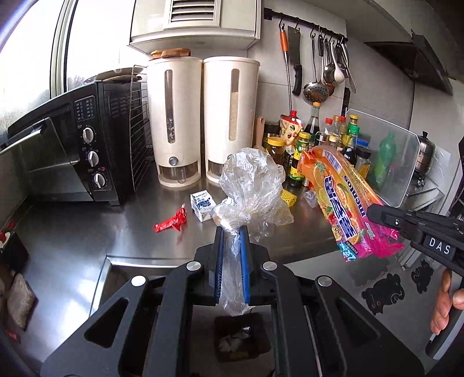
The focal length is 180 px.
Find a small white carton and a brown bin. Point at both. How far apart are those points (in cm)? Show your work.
Small white carton: pixel (201, 204), depth ≈ 44.4 cm
Brown bin: pixel (242, 339), depth ≈ 60.2 cm
Offset across the image ≈ 67.9 cm
Depth offset = 60.2 - 44.4 = 15.8 cm
Straight-line distance = √(offset across the image² + depth offset²) = √(67.9² + 15.8²) = 69.7 cm
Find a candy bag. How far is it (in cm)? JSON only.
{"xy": [348, 203], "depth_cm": 16.5}
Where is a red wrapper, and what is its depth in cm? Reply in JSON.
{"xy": [171, 223], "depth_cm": 40.1}
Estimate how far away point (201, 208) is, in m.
0.432
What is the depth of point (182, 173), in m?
0.538
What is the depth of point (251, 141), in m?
0.565
